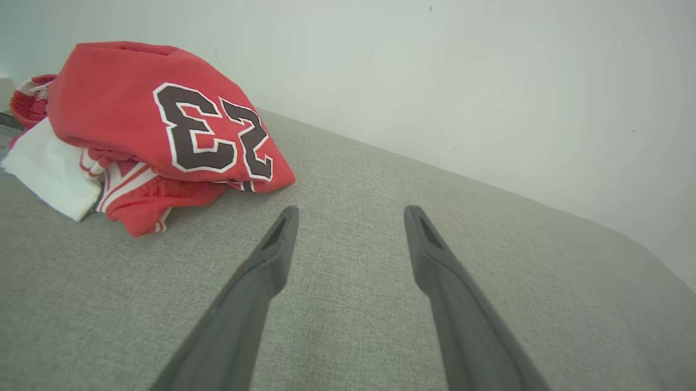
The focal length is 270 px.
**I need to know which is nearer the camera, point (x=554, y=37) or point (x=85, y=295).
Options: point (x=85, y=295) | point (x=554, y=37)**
point (x=85, y=295)

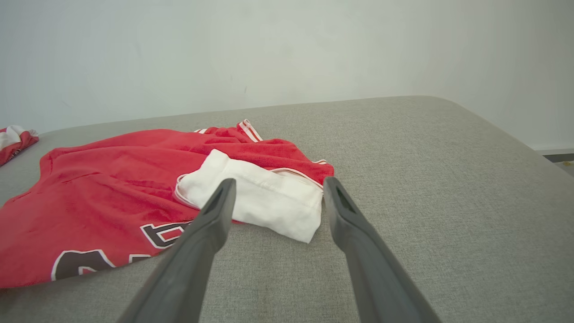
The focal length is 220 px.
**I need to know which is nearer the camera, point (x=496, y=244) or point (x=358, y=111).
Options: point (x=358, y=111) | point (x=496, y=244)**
point (x=496, y=244)

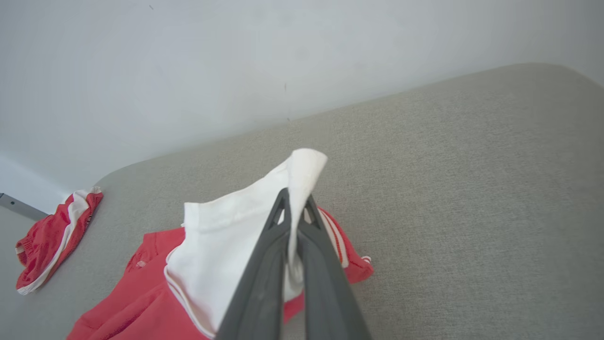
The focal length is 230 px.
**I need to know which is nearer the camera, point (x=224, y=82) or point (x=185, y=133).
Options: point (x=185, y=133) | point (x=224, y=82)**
point (x=224, y=82)

